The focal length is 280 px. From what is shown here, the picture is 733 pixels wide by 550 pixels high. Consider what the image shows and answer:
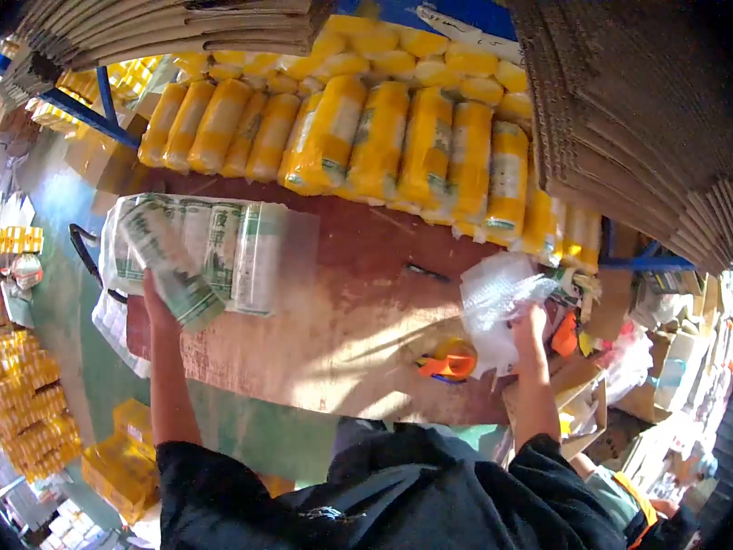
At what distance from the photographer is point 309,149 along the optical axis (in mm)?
486

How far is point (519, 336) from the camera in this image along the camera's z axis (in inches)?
21.00

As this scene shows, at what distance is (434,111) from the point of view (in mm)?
481

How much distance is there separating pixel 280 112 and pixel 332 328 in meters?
0.590

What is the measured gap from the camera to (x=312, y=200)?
2.369 ft

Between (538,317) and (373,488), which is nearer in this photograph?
(373,488)

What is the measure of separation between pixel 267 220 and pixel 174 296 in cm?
26.0

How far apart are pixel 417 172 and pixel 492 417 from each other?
2.591 feet

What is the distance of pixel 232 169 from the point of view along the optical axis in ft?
2.107

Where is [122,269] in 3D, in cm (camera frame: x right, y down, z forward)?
(-63.9, -1.6, 53.3)

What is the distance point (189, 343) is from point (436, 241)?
772mm

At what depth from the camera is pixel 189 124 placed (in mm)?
526

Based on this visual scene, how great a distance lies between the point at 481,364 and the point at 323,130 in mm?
713

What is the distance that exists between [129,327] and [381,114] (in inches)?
38.28

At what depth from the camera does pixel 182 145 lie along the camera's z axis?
1.746 feet

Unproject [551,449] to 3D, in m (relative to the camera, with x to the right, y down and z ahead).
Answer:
(0.290, 0.268, 0.304)

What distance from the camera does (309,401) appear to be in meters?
0.730

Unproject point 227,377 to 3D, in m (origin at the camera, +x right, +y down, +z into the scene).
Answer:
(-0.407, 0.303, 0.720)

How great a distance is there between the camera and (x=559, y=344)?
0.751 m
